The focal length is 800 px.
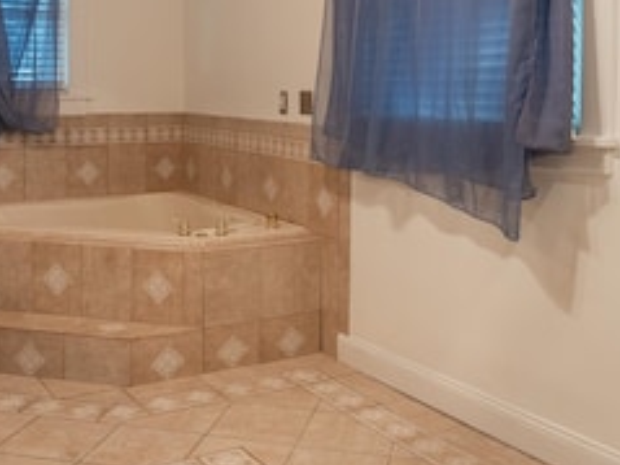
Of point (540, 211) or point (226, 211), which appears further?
point (226, 211)

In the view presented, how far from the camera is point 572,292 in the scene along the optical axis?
8.47 feet

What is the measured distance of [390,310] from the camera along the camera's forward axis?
11.0 ft

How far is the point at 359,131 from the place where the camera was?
316 centimetres

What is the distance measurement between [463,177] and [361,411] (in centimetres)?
97

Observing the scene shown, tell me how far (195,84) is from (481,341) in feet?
8.16

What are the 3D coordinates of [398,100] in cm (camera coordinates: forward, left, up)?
(296, -32, 50)

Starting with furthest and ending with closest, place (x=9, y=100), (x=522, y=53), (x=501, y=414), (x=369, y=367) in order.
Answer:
1. (x=9, y=100)
2. (x=369, y=367)
3. (x=501, y=414)
4. (x=522, y=53)

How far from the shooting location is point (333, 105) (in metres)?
3.27

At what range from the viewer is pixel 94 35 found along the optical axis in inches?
176

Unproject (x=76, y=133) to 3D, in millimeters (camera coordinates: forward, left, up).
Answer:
(4470, 1327, 567)

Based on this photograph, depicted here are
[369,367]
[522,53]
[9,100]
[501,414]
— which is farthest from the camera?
[9,100]

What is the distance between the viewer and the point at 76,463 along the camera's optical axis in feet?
8.66

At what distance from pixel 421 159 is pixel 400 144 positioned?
13 cm

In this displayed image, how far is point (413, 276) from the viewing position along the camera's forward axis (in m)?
3.20

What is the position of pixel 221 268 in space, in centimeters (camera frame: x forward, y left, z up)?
(344, 38, -14)

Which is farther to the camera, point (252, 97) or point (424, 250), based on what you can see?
point (252, 97)

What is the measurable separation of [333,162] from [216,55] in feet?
4.72

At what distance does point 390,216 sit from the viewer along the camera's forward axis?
10.8 feet

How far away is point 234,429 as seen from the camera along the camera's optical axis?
115 inches

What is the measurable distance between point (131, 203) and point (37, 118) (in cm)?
73

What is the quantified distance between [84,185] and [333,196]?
1676 millimetres

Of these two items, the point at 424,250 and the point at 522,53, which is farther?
the point at 424,250
